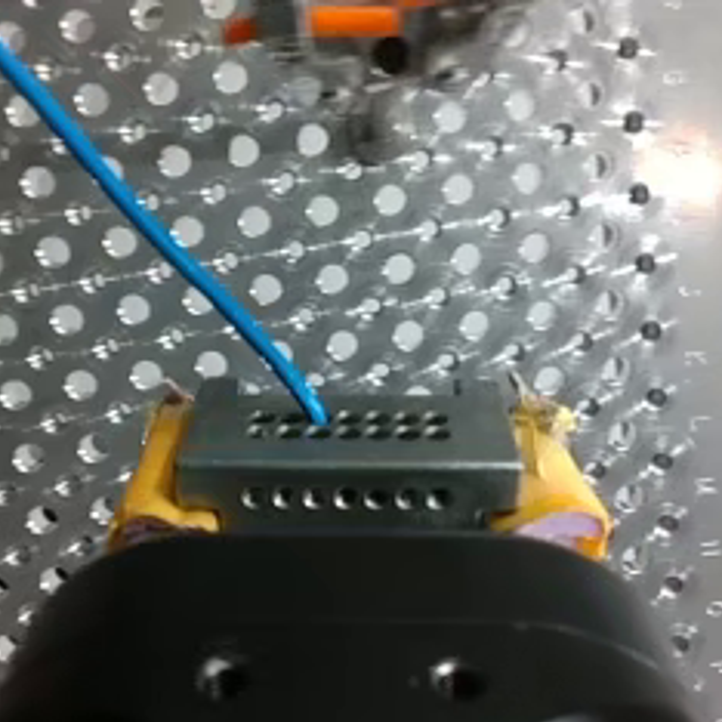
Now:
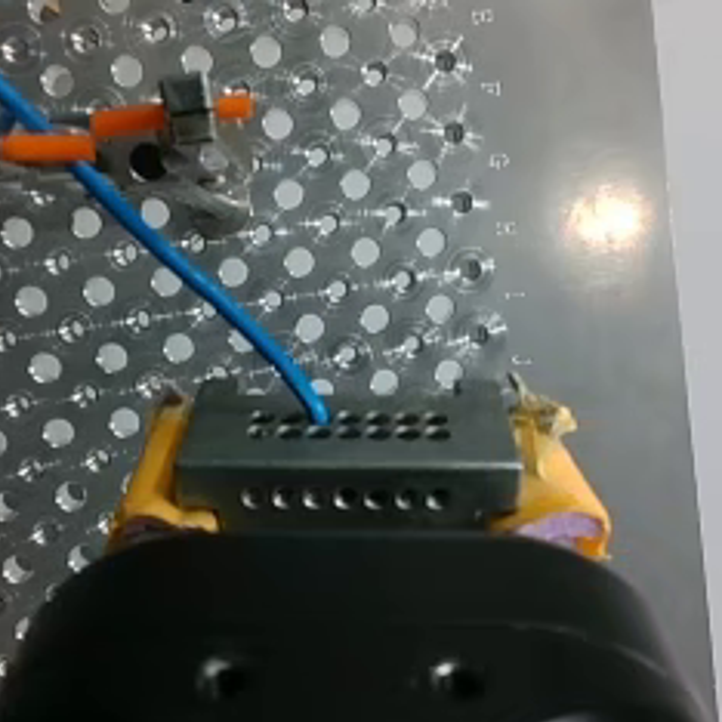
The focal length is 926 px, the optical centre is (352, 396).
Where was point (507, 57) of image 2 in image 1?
out of view
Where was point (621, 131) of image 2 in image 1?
out of view
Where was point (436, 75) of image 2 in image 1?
out of view
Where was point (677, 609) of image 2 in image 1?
out of view
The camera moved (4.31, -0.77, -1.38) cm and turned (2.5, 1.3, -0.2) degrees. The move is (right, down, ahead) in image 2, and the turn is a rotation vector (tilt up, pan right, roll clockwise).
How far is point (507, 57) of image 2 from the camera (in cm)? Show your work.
Same point in image 1: out of view, so can't triangulate
Depth by eye ≈ 29.5 cm
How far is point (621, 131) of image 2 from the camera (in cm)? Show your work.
Same point in image 1: out of view, so can't triangulate
Depth by eye ≈ 30.0 cm
